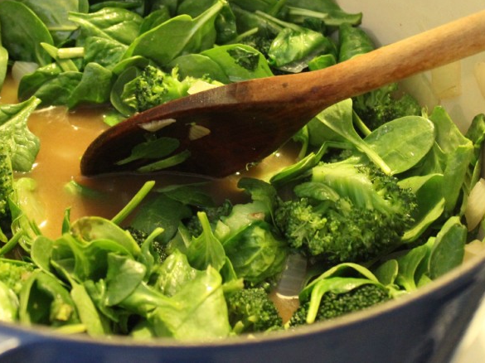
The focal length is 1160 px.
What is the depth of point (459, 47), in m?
0.372
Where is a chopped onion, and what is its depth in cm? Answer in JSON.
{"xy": [477, 204], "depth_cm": 40.0}
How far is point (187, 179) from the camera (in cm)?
43.7
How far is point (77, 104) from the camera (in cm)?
46.4
